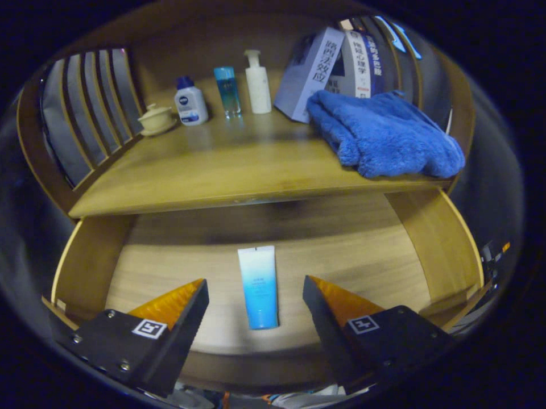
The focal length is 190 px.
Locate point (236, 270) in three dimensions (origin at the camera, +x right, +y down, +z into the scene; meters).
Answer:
(-0.045, 0.097, 0.220)

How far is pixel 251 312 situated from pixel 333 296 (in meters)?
0.106

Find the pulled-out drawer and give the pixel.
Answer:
(87, 267)

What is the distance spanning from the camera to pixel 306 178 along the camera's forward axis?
6.82 inches

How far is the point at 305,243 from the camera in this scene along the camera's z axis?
0.246 m

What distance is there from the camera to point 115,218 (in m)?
0.235

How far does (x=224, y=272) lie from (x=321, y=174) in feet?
0.583

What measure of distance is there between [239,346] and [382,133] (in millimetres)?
288

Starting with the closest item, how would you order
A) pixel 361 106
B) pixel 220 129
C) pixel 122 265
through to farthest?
pixel 361 106
pixel 122 265
pixel 220 129

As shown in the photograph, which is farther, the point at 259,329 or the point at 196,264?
the point at 196,264

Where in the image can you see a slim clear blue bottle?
[227, 91]

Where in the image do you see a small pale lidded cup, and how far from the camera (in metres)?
(155, 119), 0.294 metres

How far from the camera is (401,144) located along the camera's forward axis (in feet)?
0.448

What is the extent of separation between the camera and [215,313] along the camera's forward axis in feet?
0.573

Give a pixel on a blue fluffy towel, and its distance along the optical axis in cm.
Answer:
(385, 136), 13.9 cm

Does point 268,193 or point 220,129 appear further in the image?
point 220,129

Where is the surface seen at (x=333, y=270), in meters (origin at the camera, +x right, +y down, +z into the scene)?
(0.077, 0.093, 0.212)

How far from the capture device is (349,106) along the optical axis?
0.578 ft

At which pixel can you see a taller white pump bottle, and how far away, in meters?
(257,82), 0.307 meters

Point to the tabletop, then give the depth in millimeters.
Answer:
(229,170), 191 millimeters

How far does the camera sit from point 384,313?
6.8cm

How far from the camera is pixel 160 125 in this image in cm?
31.1

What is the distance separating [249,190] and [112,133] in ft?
1.135
